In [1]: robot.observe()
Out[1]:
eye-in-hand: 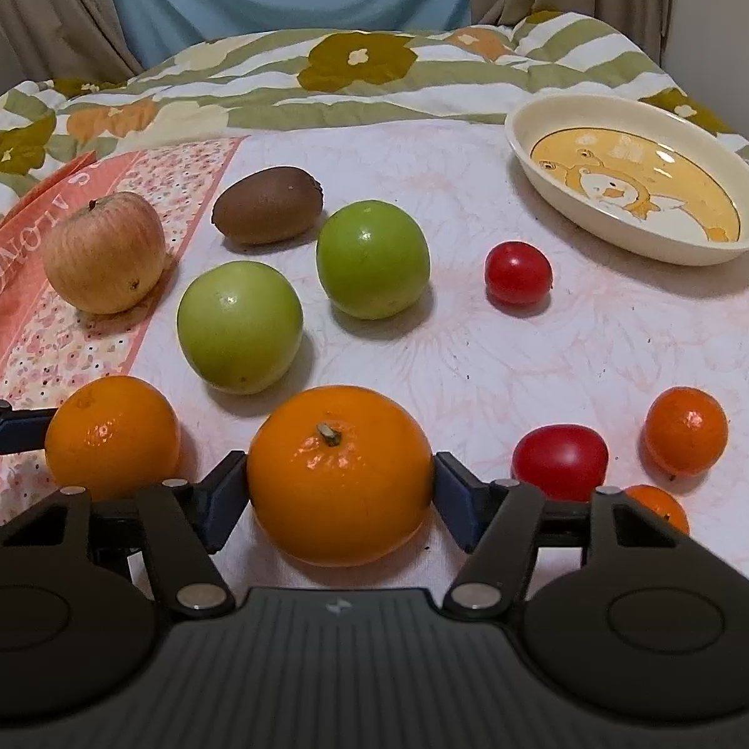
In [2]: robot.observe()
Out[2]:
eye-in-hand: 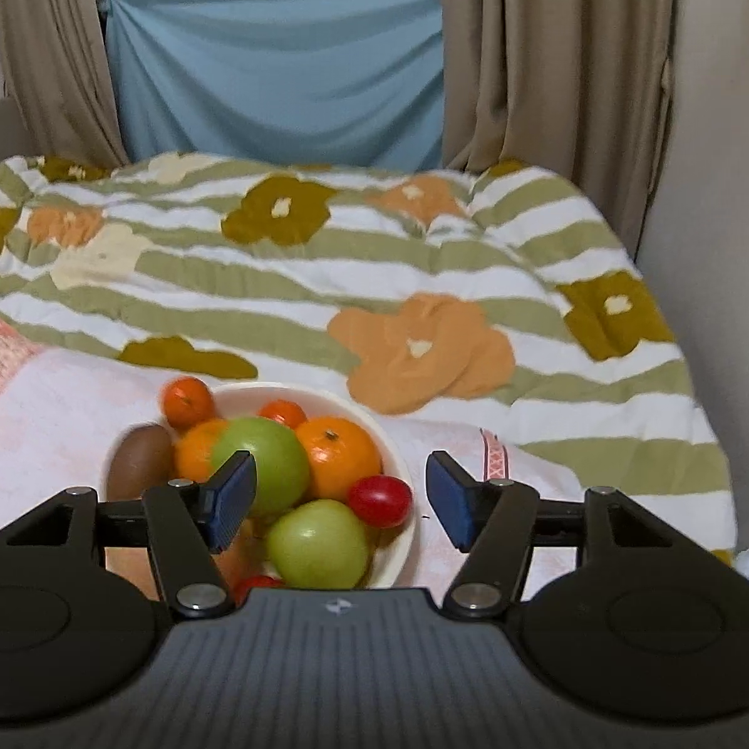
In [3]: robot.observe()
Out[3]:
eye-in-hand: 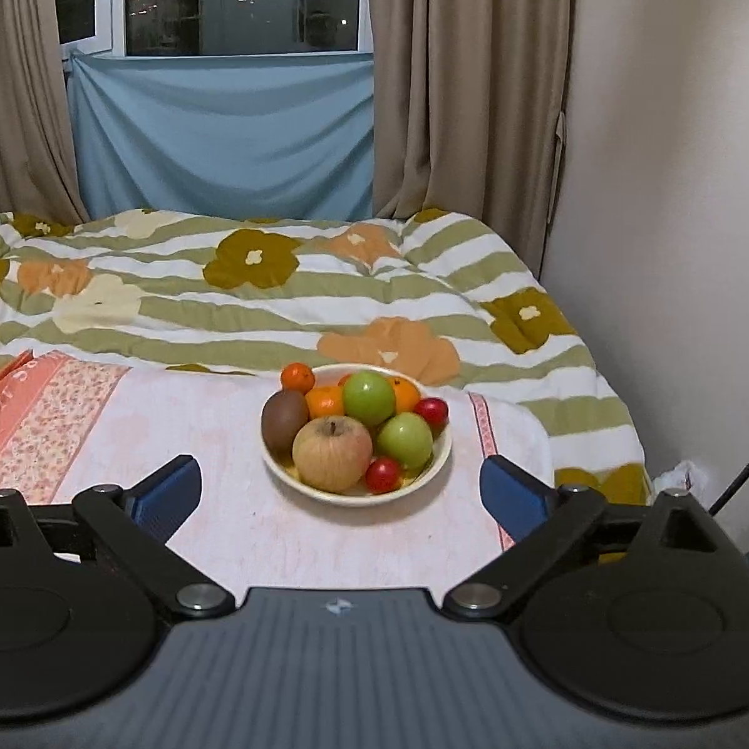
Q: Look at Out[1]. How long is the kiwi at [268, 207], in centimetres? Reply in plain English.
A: The physical length of the kiwi at [268, 207] comes to roughly 7 centimeters.
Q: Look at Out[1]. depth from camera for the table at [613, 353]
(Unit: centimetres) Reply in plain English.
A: Measured from the camera, the table at [613, 353] is 19 centimeters away.
